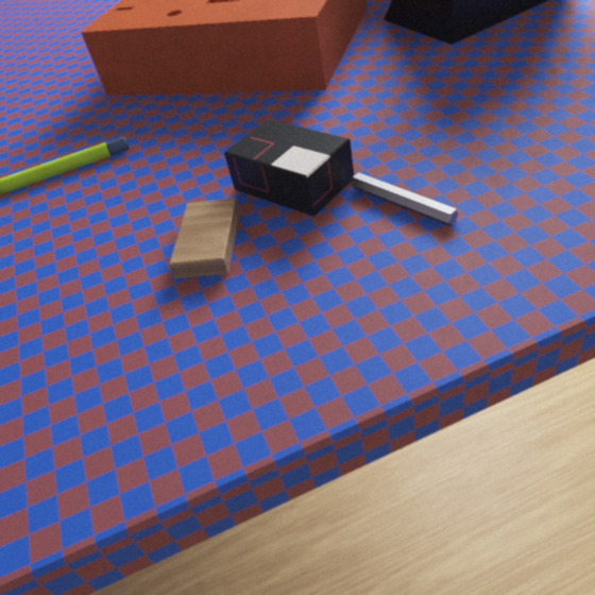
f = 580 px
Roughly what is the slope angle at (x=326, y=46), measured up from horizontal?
approximately 90 degrees
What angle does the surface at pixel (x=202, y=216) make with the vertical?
approximately 90 degrees
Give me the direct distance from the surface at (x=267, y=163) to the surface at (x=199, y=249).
approximately 6.0cm
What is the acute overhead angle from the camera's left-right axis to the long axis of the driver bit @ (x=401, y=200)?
approximately 44 degrees
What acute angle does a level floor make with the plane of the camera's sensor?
approximately 46 degrees
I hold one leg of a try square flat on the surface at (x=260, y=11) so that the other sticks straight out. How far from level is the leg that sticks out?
approximately 90 degrees
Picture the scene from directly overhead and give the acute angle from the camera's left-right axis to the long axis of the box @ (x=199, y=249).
approximately 88 degrees
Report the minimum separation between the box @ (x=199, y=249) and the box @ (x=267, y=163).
approximately 1.5cm
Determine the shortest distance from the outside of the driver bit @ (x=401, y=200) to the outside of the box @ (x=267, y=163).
approximately 0.4cm
